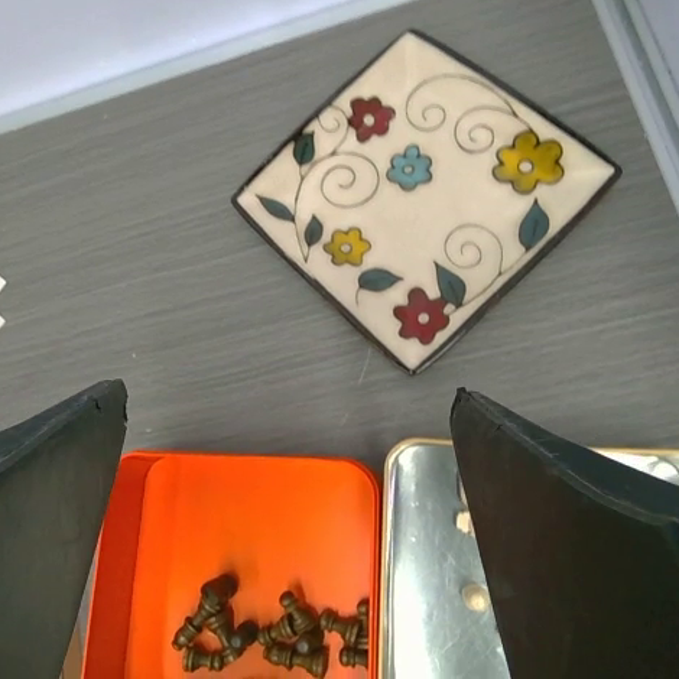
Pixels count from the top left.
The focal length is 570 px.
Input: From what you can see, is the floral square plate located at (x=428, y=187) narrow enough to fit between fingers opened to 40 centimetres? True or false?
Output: true
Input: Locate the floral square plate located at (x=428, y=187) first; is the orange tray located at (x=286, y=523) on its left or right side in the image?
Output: left
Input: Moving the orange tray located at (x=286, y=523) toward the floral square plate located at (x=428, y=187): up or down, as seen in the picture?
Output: up
